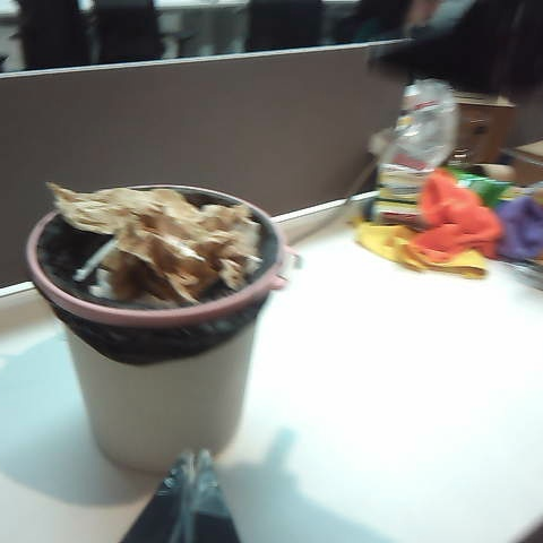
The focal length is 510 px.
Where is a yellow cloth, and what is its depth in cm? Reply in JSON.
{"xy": [387, 242], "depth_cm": 102.6}
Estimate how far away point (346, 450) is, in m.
0.629
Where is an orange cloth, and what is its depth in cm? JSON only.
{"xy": [463, 225], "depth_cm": 99.7}
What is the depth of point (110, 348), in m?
0.451
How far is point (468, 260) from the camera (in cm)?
98.3
